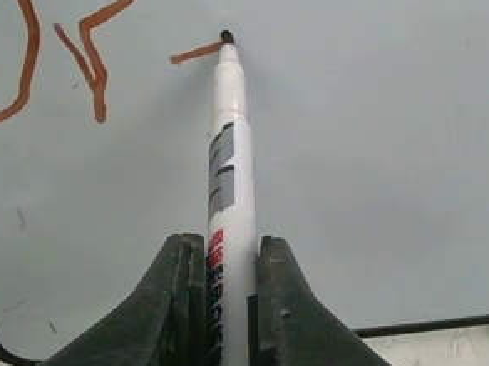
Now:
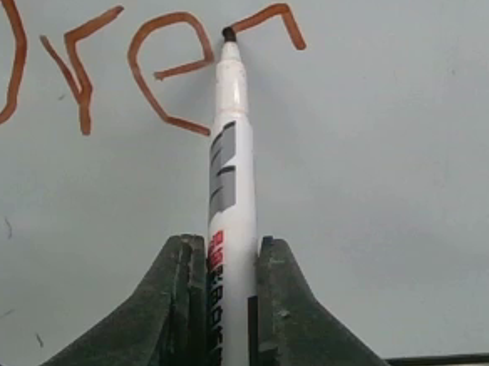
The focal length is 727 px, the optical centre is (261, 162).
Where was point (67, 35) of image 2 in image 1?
[82, 23]
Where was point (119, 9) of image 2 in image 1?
out of view
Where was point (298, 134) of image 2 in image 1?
[313, 111]
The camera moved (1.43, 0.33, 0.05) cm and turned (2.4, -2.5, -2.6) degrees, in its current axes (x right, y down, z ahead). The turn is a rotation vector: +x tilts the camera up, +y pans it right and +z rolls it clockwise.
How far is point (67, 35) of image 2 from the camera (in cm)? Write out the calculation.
Same point in image 1: (82, 23)
Lens distortion: small
With the camera's turn undone = (82, 23) rotated by (-2.4, 2.5, 2.6) degrees = (122, 48)
Shift in x = 122 − 67 = 55 px
Pixels from centre = 122 − 261 = -139 px
Depth = (focal length × move right − pixels from centre × move ahead) ÷ shift = (727 × 1.43 − (-139) × 0.05) ÷ 55 = (1039.61 − (-6.95)) ÷ 55 = 1046.56 ÷ 55 = 19.0 cm
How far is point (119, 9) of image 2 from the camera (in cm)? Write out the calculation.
Same point in image 1: out of view, so can't triangulate
Depth ≈ 19.3 cm
